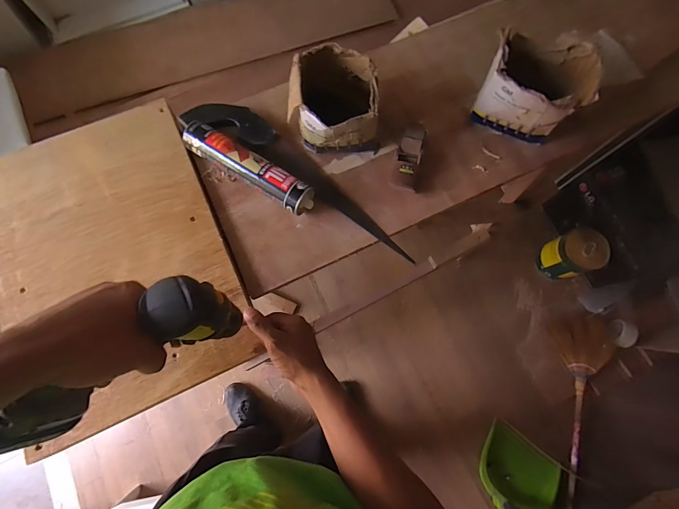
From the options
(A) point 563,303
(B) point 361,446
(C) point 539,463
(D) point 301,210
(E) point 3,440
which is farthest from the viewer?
(A) point 563,303

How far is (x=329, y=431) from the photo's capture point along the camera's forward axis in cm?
39.9

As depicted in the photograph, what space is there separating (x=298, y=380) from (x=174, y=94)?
1690 mm

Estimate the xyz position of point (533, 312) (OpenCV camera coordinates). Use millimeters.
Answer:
(752, 225, 1294)

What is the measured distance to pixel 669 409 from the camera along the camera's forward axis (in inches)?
43.47

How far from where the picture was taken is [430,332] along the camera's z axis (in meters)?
1.30

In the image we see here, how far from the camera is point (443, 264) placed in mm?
982

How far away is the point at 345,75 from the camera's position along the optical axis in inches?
20.61

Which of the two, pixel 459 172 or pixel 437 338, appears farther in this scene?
pixel 437 338

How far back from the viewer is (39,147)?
1.780ft

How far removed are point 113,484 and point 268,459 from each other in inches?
47.61

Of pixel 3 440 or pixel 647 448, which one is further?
pixel 647 448

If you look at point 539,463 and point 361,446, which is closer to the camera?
point 361,446

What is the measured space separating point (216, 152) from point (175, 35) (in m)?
1.55

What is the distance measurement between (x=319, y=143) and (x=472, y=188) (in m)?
0.25

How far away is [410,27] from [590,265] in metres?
1.04

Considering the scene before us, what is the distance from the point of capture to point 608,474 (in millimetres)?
1239

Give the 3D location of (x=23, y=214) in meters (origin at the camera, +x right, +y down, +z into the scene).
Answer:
(-0.472, -0.059, 0.499)

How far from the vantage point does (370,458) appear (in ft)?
1.21

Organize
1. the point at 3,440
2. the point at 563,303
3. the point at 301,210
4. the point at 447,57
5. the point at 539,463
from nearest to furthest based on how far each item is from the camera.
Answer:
the point at 3,440 < the point at 301,210 < the point at 447,57 < the point at 539,463 < the point at 563,303

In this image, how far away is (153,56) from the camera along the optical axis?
1.60m

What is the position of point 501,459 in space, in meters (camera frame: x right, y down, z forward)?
(0.574, 0.727, 1.185)

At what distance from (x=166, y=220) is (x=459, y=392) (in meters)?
1.18
